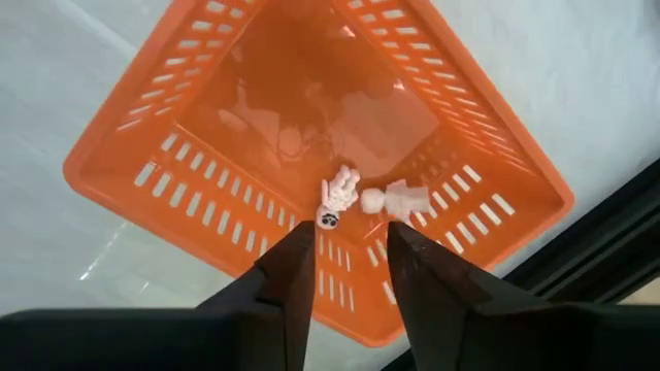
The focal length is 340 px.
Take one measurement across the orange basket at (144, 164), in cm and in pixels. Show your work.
Real span ≈ 14.6 cm
Edges: (80, 138), (531, 138)
Span in pixels = 531 − 80 = 451 px
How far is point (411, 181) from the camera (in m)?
0.186
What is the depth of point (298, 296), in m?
0.068
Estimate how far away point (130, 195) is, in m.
0.116
